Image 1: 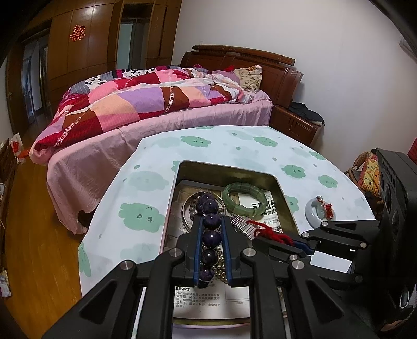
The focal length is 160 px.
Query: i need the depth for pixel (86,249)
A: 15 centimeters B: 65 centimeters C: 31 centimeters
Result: A
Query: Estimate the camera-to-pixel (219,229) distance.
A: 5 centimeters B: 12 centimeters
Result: B
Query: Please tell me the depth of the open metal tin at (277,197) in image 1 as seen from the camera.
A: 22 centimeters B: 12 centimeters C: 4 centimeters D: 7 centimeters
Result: A
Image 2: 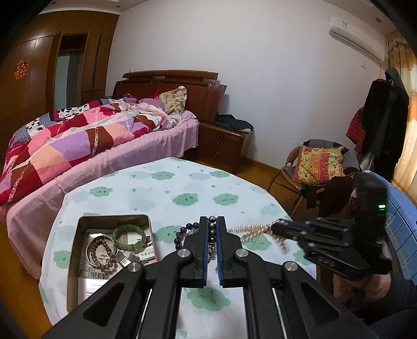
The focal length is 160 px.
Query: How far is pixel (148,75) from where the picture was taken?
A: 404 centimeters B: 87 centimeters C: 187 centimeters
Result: C
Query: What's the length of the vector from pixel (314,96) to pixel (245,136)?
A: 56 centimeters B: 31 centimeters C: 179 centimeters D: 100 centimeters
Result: D
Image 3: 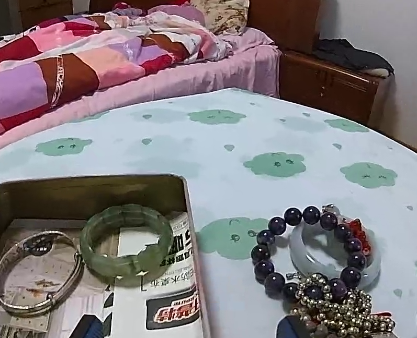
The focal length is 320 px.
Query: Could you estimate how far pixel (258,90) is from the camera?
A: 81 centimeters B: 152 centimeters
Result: B
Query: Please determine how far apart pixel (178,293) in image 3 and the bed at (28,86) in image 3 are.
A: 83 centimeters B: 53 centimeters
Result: A
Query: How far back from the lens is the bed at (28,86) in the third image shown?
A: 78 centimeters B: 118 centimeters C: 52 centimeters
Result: A
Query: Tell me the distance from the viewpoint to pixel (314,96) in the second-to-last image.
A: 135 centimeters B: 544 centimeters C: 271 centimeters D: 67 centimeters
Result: A
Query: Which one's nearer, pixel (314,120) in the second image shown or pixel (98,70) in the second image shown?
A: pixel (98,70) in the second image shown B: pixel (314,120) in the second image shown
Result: B
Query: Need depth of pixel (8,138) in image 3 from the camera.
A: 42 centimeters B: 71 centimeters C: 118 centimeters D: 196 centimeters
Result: B
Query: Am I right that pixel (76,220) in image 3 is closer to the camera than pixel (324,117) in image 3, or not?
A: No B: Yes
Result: B
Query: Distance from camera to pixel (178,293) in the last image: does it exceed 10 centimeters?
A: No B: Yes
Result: B
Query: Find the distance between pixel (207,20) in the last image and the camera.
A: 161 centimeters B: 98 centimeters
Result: A
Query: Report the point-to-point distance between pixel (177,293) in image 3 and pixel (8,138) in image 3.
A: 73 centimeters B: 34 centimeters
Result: A
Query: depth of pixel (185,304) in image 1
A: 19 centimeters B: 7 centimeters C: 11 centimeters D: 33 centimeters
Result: C
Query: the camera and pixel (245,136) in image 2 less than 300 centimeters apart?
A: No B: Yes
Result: B
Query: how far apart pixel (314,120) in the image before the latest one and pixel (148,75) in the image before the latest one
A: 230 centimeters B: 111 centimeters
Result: A
